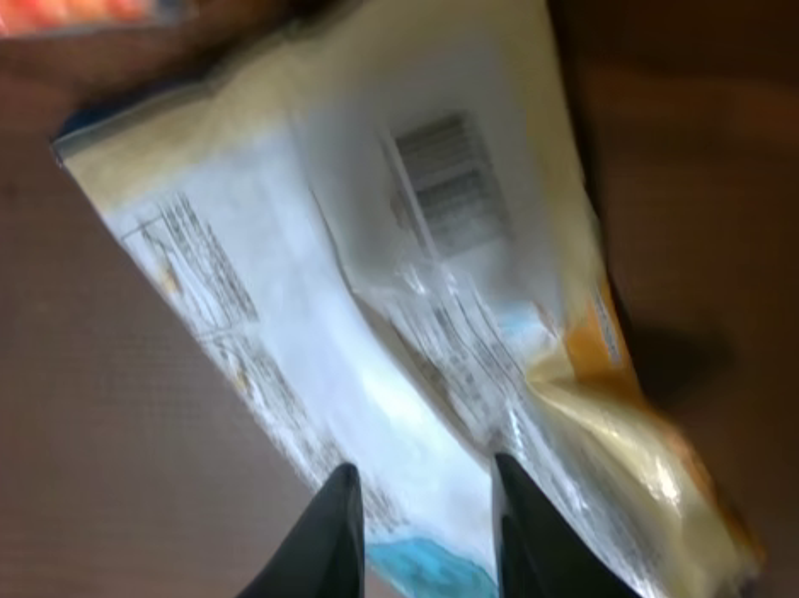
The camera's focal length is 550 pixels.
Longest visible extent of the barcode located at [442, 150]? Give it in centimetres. 3.3 cm end to end.
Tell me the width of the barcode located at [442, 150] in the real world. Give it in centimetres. 2.1 cm, roughly.
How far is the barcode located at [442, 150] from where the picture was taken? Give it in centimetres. I'd estimate 13.8 cm.
